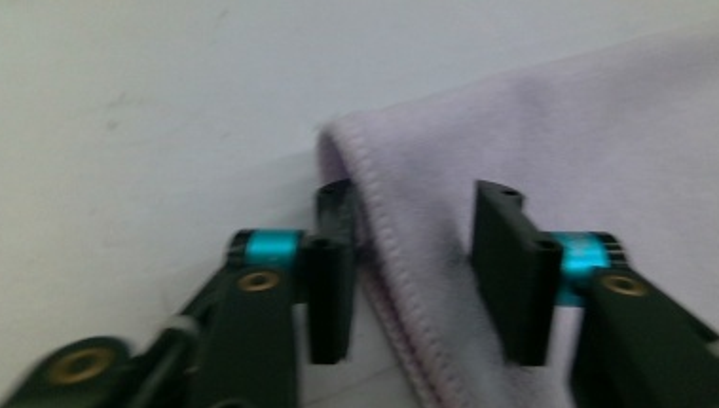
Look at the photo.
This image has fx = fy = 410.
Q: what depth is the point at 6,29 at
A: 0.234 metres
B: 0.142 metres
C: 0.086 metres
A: B
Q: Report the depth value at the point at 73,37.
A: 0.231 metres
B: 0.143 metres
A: B
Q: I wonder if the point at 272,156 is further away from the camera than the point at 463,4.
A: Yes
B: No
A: B
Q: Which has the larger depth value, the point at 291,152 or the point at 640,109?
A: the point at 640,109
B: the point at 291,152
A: A
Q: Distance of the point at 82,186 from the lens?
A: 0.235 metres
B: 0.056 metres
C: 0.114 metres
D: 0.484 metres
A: C
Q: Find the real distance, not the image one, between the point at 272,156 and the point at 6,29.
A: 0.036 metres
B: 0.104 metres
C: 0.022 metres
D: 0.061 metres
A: B
